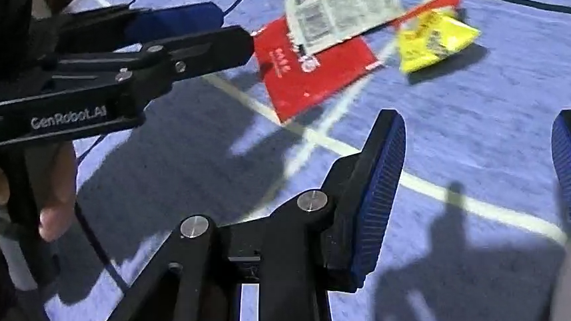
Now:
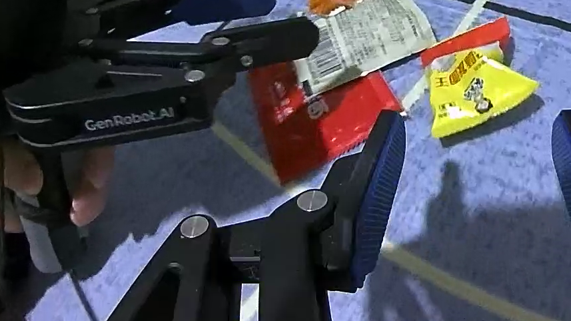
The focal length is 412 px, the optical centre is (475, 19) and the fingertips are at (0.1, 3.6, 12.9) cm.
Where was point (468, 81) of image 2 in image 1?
[429, 34]
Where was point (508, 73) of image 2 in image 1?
[459, 26]
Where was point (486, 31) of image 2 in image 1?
[442, 0]
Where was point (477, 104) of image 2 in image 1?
[436, 51]
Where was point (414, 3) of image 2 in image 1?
out of view
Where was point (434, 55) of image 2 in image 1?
[403, 21]
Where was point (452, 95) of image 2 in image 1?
[416, 45]
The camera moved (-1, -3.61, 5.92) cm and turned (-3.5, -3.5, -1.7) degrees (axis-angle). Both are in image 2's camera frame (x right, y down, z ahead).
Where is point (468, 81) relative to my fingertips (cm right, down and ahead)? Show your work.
Match in image 1: (429, 34)
Lens distortion: small
With the camera's turn undone = (429, 34) rotated by (3.5, 3.5, 1.7) degrees = (454, 8)
Parallax in y = 8 - 81 = -73 px
Pixels from centre = 8 - 19 = -11 px
Depth = (focal length × move down - pixels from centre × move ahead) / parallax = (412 × (-3.61) - (-11) × 5.92) / (-73) = (-1487.32 - (-65.12)) / (-73) = -1422.2 / (-73) = 19.5 cm
Right of the camera = (x - centre x) × depth / focal length = (468 - 475) × 19.5 / 412 = -0.3 cm
Down from the camera = (y - centre y) × depth / focal length = (81 - 19) × 19.5 / 412 = 2.9 cm
From the fingertips = (right, down, depth) - fingertips = (-0.3, 2.9, 19.5) - (0.1, 3.6, 12.9) = (-0.4, -0.7, 6.6) cm
Between the fingers? no
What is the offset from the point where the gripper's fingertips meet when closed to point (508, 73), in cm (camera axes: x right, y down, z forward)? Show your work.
Match in image 1: (459, 26)
Lens distortion: small
With the camera's turn undone = (459, 26) rotated by (3.5, 3.5, 1.7) degrees = (484, 1)
Parallax in y = 1 - 73 = -72 px
Pixels from centre = 1 - 19 = -18 px
Depth = (focal length × move down - pixels from centre × move ahead) / parallax = (412 × (-3.61) - (-18) × 5.92) / (-72) = (-1487.32 - (-106.56)) / (-72) = -1380.76 / (-72) = 19.2 cm
Right of the camera = (x - centre x) × depth / focal length = (508 - 475) × 19.2 / 412 = 1.5 cm
Down from the camera = (y - centre y) × depth / focal length = (73 - 19) × 19.2 / 412 = 2.5 cm
From the fingertips = (right, down, depth) - fingertips = (1.5, 2.5, 19.2) - (0.1, 3.6, 12.9) = (1.4, -1.1, 6.3) cm
Between the fingers? no
